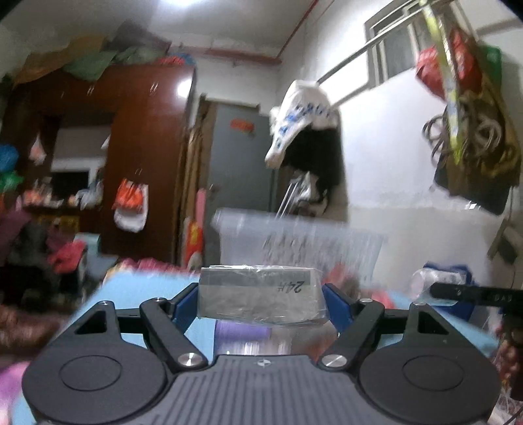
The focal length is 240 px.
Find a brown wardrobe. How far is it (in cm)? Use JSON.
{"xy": [149, 99], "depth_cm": 206.3}
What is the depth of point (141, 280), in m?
0.388
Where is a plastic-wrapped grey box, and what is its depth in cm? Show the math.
Location: (260, 294)
Edge pixels: (198, 295), (322, 295)
Span in pixels = 322 - 198 = 124 px
Real span ≈ 7.0 cm
Depth = focal length · real span / span in pixels = 240 · 7.0 / 124 = 13.5 cm
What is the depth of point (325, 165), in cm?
139.6
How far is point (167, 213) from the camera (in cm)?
228.4
